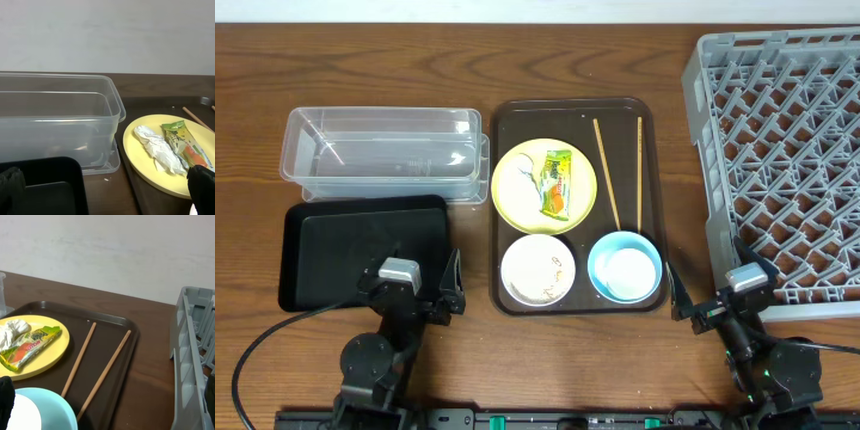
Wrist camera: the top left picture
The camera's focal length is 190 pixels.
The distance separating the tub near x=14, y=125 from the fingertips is 16.1 centimetres.
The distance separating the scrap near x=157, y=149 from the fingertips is 23.0 centimetres.
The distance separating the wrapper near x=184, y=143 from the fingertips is 27.6 centimetres.
